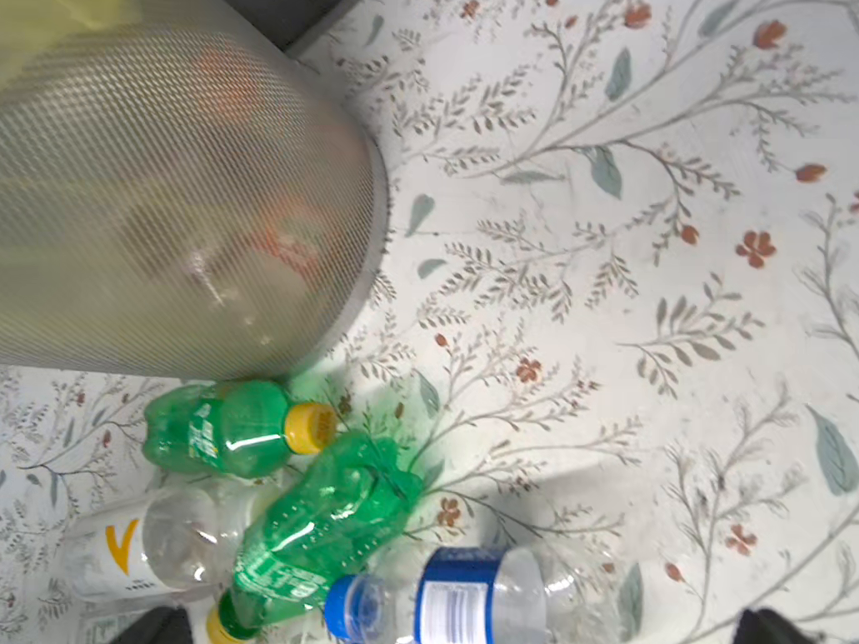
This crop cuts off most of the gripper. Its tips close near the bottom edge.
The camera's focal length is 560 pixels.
> What distance is the blue-capped bottle near (x=483, y=617) from the robot's fingertips?
16.0 centimeters
> What is the projected distance from the fingertips to the green bottle near (x=217, y=426) along the approach direction?
23.1 centimeters
> Would you need to slide right to line up with the green bottle near (x=217, y=426)? Return a boolean.
false
